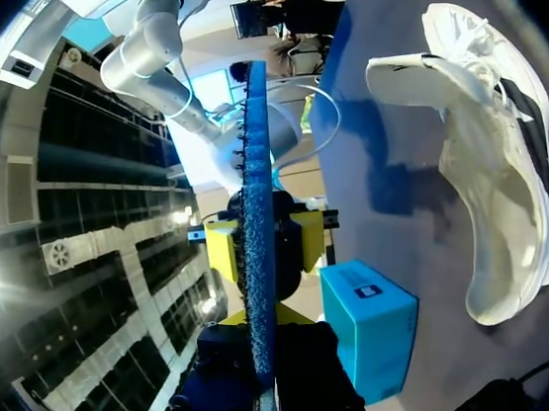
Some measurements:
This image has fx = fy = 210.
depth of pixel (174, 362) about 397 centimeters
depth of the insole at pixel (257, 178) about 7 centimeters
depth of pixel (342, 229) about 78 centimeters
depth of pixel (337, 174) about 73 centimeters
depth of pixel (147, 237) about 460 centimeters
